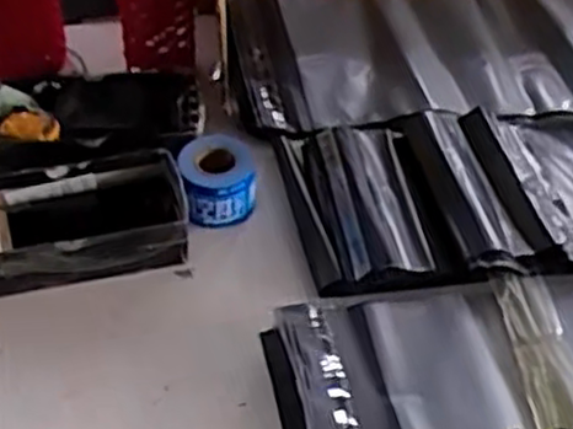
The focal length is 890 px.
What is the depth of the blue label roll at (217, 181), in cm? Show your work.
Endpoints: (217, 133), (217, 228)
Real size ≈ 9.4 cm
Size in the image = 228 - 133 = 95 px
Depth = focal length × real size / size in the image = 890 × 9.4 / 95 = 88.1 cm
